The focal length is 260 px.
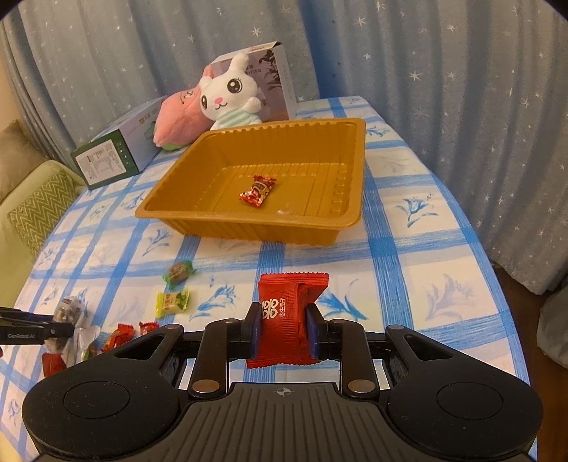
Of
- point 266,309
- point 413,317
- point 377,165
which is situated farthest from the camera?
point 377,165

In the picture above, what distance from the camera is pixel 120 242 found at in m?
0.39

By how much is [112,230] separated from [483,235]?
1.16 meters

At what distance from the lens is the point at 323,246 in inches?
11.39

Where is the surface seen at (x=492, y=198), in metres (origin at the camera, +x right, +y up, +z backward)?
(0.719, 0.162, -0.692)

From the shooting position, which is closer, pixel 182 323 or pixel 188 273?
pixel 182 323

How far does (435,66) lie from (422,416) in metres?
0.73

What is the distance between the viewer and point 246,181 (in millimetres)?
403

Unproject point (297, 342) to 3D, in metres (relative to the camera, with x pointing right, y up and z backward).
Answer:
(0.007, -0.047, -0.124)

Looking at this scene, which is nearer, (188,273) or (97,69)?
(188,273)

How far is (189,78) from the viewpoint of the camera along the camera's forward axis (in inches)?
27.04

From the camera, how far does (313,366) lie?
8.03 inches

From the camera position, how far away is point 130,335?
0.25 metres

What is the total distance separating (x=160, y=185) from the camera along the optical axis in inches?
13.16

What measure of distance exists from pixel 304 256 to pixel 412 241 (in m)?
0.12

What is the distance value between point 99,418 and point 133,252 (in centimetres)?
37.1

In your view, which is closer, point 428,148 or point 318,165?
point 318,165

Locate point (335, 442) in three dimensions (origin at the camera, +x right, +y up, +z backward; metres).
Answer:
(0.010, -0.037, -0.040)

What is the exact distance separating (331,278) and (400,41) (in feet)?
2.02

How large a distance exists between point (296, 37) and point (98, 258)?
2.198 feet

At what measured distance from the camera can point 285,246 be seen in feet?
0.99

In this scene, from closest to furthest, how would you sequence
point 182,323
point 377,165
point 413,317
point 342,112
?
point 413,317 < point 182,323 < point 377,165 < point 342,112

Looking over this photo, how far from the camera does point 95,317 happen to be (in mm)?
287
